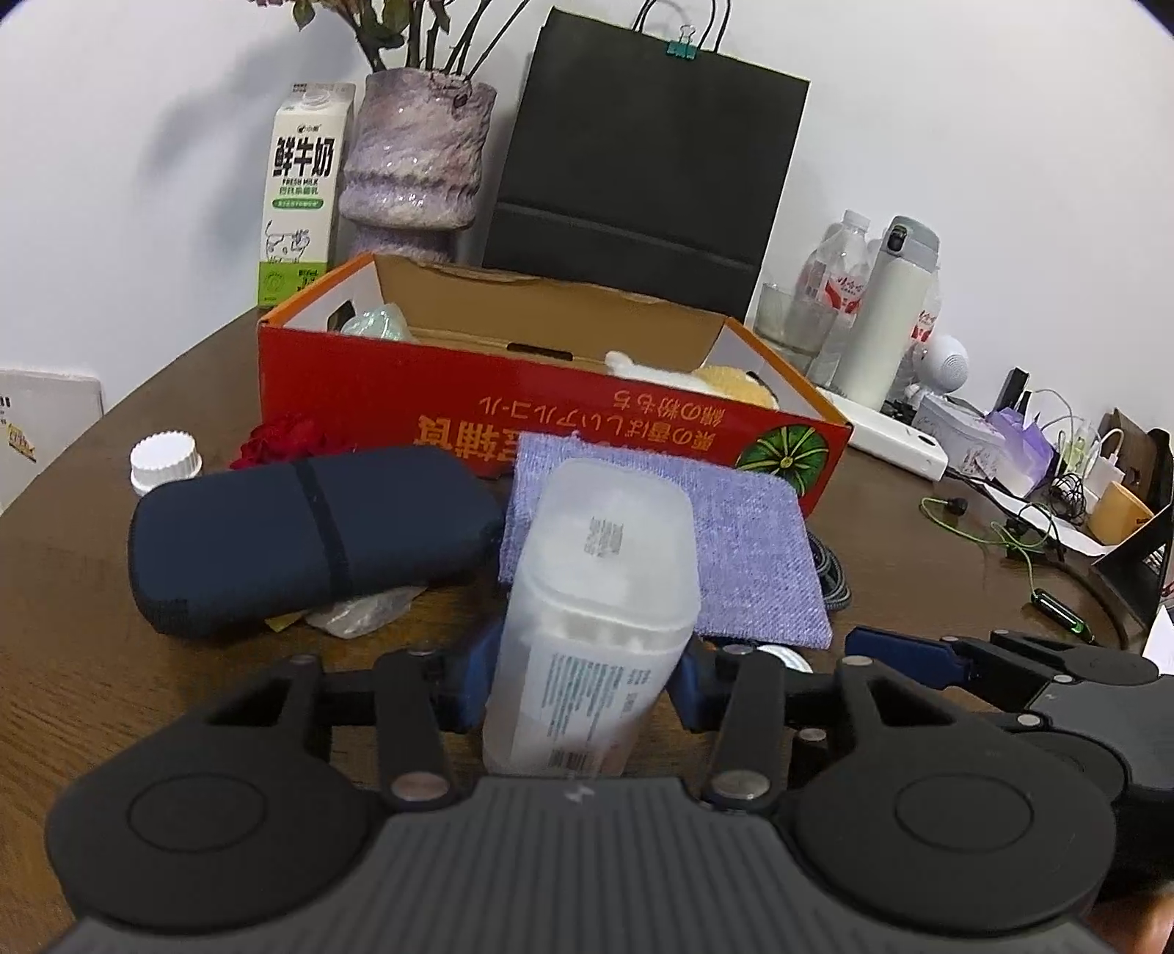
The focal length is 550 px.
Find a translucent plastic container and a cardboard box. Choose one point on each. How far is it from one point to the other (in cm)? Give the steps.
Translucent plastic container: pixel (605, 601), depth ≈ 10.8 cm
Cardboard box: pixel (397, 389), depth ≈ 25.2 cm
Difference across the image ≈ 11.8 cm
Depth difference = 25.2 - 10.8 = 14.4 cm
Total distance = √(difference across the image² + depth difference²) = √(11.8² + 14.4²) = 18.6 cm
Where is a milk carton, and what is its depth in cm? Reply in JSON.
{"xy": [312, 120], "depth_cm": 37.8}
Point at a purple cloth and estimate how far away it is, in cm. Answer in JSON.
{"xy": [756, 568], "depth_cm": 22.7}
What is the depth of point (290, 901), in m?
0.036
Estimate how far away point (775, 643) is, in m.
0.207
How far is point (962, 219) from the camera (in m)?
0.551
